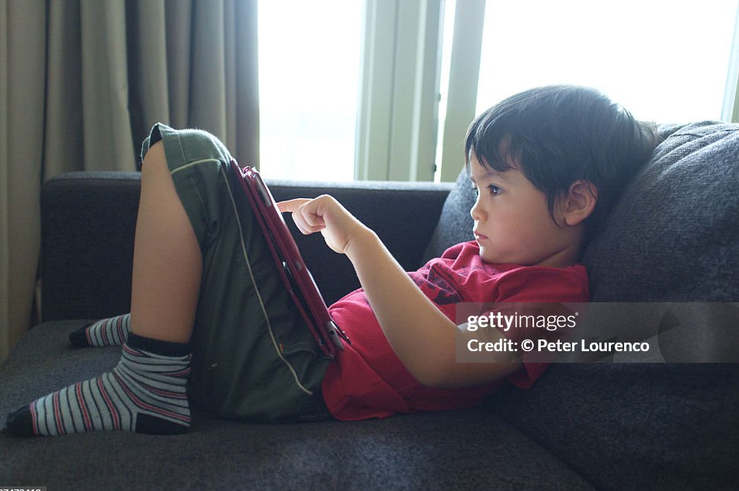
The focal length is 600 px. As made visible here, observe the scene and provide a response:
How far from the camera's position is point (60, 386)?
0.88 metres

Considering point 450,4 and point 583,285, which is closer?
point 583,285

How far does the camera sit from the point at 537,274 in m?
0.83

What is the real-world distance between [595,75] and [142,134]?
1560 millimetres

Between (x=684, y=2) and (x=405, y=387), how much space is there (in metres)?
1.97

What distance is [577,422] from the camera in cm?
73

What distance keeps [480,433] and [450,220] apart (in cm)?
55

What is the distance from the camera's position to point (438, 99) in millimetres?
2026

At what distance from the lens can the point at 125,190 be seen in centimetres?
121

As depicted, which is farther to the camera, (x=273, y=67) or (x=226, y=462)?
(x=273, y=67)

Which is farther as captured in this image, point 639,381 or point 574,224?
point 574,224

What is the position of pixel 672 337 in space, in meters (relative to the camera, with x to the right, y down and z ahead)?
(0.34, 0.10, 0.66)

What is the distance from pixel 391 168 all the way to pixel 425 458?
57.3 inches

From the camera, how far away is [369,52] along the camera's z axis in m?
2.01

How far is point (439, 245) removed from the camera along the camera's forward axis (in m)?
1.27

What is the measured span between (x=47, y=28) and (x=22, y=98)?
197 mm

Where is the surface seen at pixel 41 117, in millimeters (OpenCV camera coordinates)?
(-880, -343, 1629)

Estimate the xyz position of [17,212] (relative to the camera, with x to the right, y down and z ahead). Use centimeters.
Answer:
(-95, -9, 164)

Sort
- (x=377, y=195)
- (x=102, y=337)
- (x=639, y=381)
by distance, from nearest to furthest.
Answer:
(x=639, y=381) < (x=102, y=337) < (x=377, y=195)

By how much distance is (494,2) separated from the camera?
2015mm

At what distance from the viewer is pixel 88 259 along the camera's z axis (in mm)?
1208

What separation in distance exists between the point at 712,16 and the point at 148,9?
6.27 feet

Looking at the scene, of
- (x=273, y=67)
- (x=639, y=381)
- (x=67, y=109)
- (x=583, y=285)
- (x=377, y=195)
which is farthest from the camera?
(x=273, y=67)
